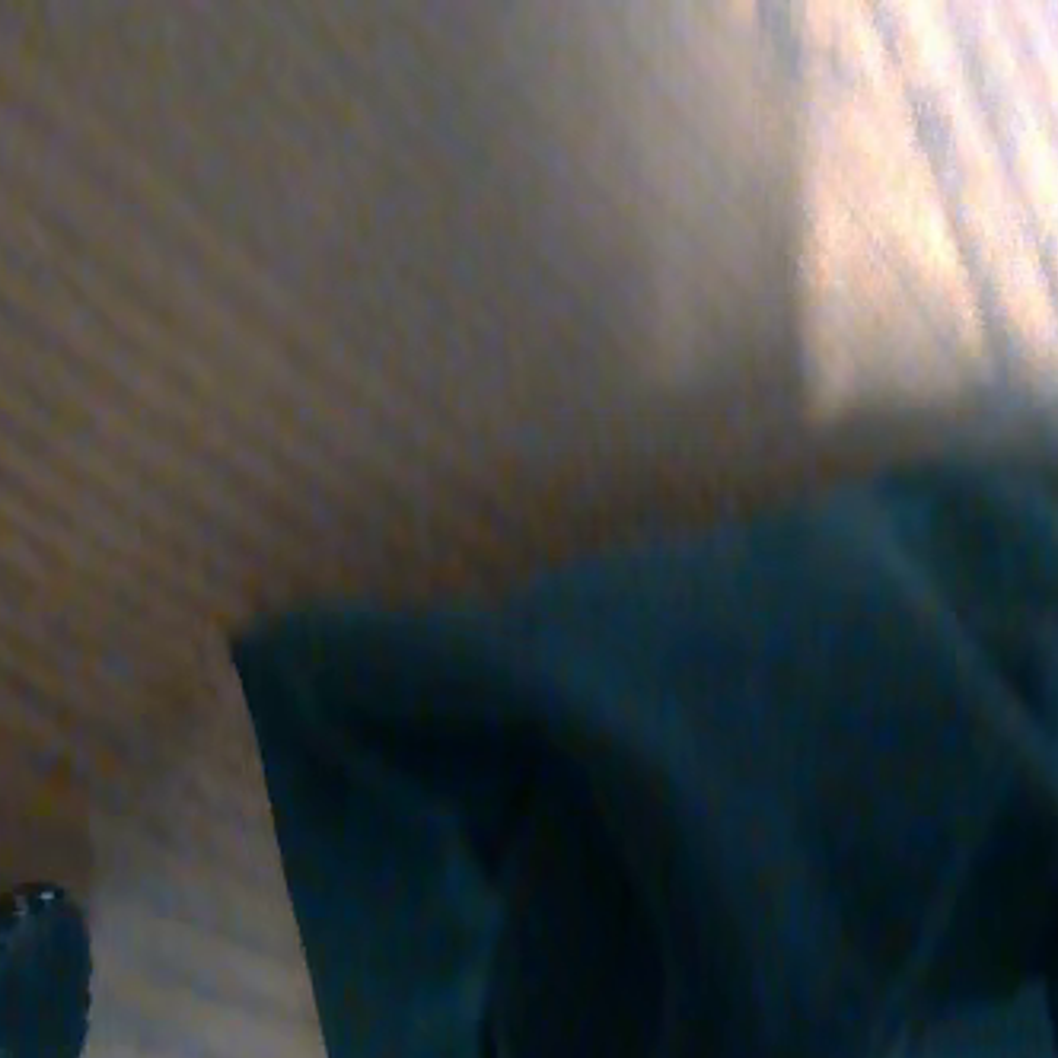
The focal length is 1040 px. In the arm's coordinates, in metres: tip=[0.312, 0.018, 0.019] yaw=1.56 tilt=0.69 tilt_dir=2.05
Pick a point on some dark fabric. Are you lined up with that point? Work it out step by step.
Dark fabric: pixel (709, 798)
Where the gripper would land if lowered straight down: (423, 852)
Offset right in the image ≈ 0.025 m
Offset up in the image ≈ 0.006 m
Image right, in the arm's axes = (cos(yaw), sin(yaw)) = (cos(1.56), sin(1.56)) = (0.011, 1.000)
Image up, in the arm's axes = (-sin(yaw), cos(yaw)) = (-1.000, 0.011)
Move = offset right × image right + offset up × image up = 0.025 × (0.011, 1.000) + 0.006 × (-1.000, 0.011) = (-0.006, 0.025) m
Goal = tip + move = (0.312, 0.018) + (-0.006, 0.025) = (0.306, 0.043) m
Distance to move = √((-0.006)² + 0.025²) = 0.026 m
Lined up (within 0.02 m)? 0.026 ≥ 0.02, so no
